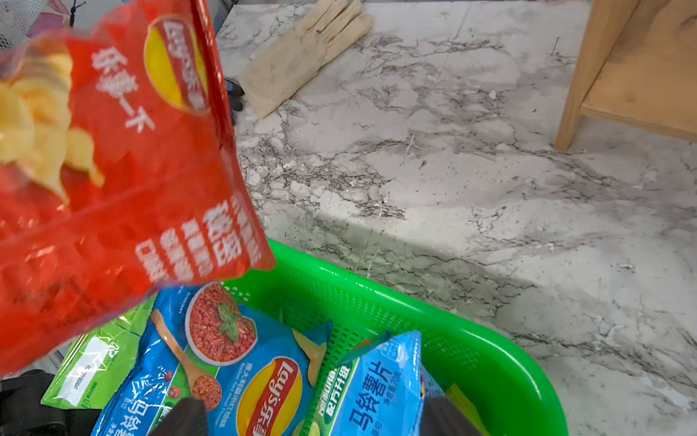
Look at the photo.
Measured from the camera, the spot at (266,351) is 30.4cm away.
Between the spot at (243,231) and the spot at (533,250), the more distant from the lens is the spot at (533,250).
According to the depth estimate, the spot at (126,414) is 22.4cm from the camera.
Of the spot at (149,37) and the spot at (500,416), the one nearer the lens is the spot at (149,37).
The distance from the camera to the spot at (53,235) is 12.4cm.
